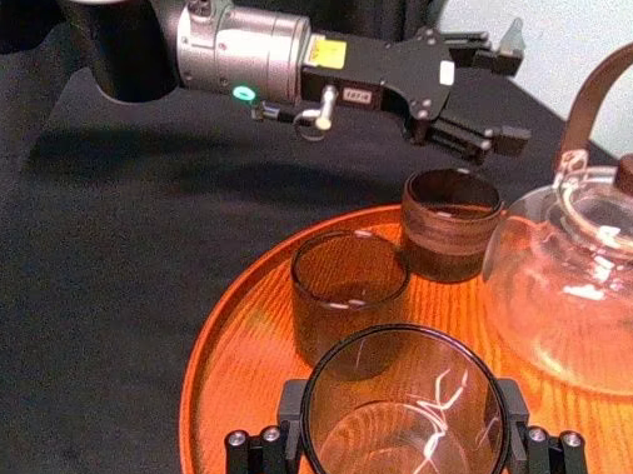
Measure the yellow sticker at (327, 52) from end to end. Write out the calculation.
True size ≈ 2.2 cm
Opposite edges: (309, 49), (344, 56)
Apparent size = √((344 - 309)² + (56 - 49)²) = 36 px
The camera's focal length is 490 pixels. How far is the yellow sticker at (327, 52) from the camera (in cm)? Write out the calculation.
Distance = focal length × true size / apparent size = 490 × 2.2 / 36 = 29.9 cm
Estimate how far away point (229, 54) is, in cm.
30.0
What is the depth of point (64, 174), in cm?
43.9
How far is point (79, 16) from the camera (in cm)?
27.8
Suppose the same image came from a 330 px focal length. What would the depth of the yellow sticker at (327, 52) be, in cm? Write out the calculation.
Distance = focal length × true size / apparent size = 330 × 2.2 / 36 = 20.2 cm
